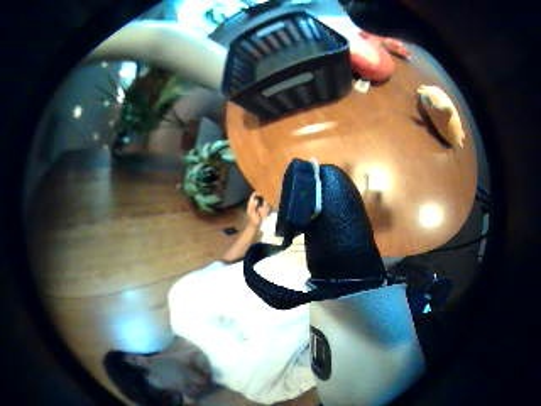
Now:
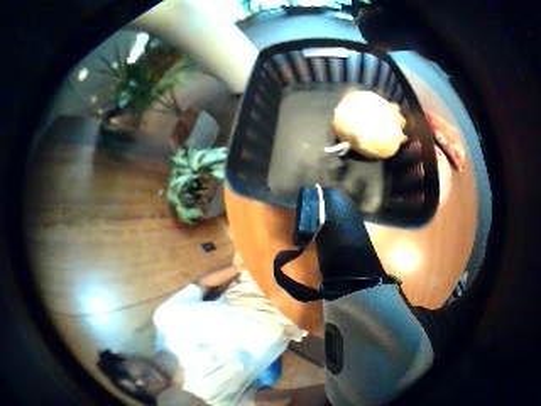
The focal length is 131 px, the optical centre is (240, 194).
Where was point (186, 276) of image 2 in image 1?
[211, 255]
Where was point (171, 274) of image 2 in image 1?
[196, 254]
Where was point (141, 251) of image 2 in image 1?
[164, 238]
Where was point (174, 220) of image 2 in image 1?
[195, 212]
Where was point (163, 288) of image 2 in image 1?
[187, 267]
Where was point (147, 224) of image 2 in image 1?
[169, 216]
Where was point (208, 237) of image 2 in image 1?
[229, 223]
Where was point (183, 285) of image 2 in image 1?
[208, 262]
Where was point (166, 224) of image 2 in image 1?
[187, 215]
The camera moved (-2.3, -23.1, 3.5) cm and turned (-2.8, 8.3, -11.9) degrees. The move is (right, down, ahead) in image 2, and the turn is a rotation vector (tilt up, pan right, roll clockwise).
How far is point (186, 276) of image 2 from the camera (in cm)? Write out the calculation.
In image 1: (211, 255)
Lens distortion: too large to triangulate
Depth by eye: about 71.5 cm
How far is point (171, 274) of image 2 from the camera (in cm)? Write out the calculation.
In image 1: (196, 254)
Lens distortion: too large to triangulate
Depth by eye: about 66.7 cm
